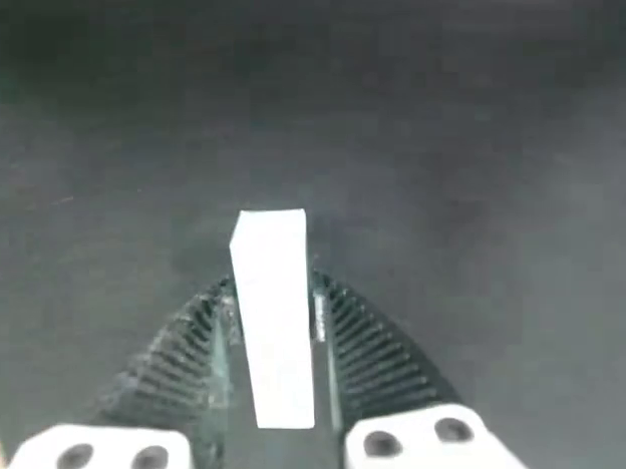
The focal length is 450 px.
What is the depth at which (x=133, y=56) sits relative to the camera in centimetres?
12.4

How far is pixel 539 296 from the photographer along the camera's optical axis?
6.86 inches

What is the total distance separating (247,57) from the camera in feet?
0.414

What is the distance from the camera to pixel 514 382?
19.1 centimetres

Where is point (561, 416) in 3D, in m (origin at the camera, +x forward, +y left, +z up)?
(0.202, -0.109, -0.080)

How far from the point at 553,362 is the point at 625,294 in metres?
0.039

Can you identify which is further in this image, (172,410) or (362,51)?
(362,51)

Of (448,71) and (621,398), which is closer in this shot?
(448,71)

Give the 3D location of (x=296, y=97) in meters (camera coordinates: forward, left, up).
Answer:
(0.133, 0.005, 0.040)

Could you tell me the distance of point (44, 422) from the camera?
172 mm

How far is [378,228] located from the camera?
0.507 feet

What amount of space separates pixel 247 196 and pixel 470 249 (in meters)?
0.080

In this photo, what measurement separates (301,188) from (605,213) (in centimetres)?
10.8

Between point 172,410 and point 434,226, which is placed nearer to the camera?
point 172,410

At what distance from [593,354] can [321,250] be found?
4.94 inches

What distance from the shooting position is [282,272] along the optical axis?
0.386ft

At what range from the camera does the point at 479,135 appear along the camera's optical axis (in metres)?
0.144

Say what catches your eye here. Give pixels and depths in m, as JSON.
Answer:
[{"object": "white rectangular block", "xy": [271, 313], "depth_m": 0.123}]
